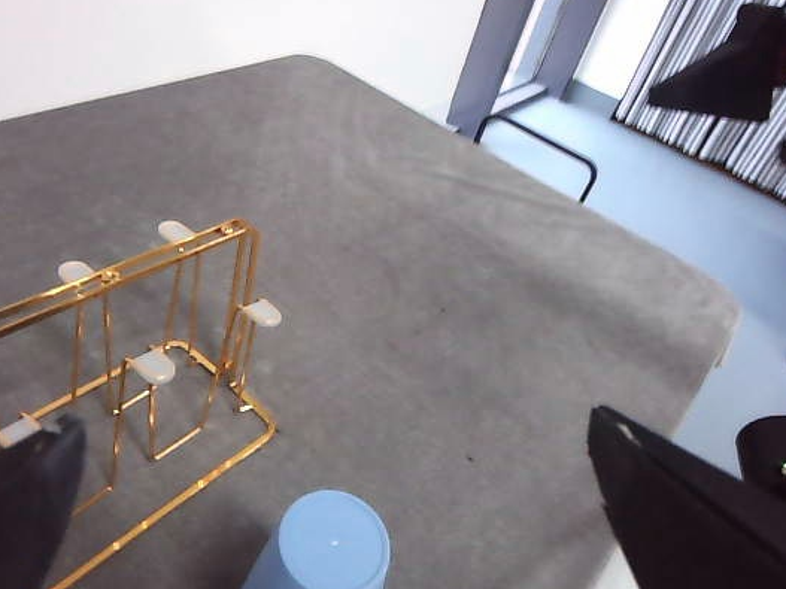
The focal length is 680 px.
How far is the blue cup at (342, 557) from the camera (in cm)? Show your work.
True size ≈ 7.1 cm
Edges: (258, 557), (390, 557)
Size in pixels = 390 - 258 = 132 px
Depth = focal length × true size / size in pixels = 680 × 7.1 / 132 = 36.6 cm
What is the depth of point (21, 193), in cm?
71.7
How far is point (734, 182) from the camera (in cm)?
318.0
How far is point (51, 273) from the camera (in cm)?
63.9
